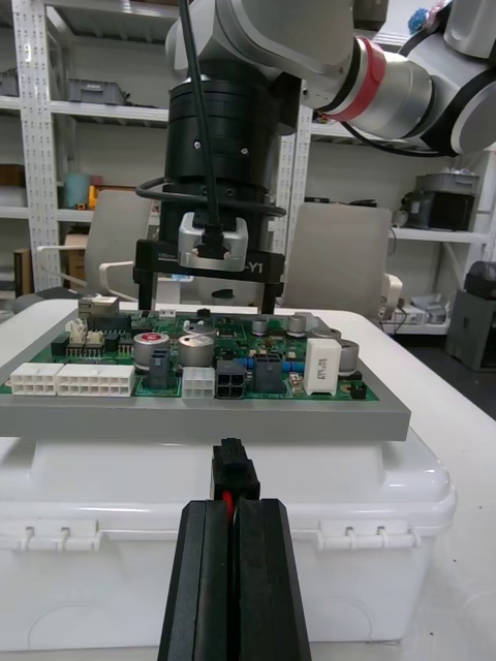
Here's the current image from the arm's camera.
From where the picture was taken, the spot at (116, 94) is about 2.08 m away.
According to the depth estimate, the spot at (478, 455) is 0.40 m from the camera.
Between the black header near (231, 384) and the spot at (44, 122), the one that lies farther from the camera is the spot at (44, 122).
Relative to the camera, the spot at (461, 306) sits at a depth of 2.53 m.
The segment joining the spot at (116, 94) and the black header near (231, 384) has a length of 2.36 m.
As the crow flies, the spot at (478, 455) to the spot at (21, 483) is 0.41 m.
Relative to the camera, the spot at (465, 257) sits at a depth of 2.72 m.
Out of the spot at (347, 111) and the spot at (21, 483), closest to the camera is the spot at (21, 483).
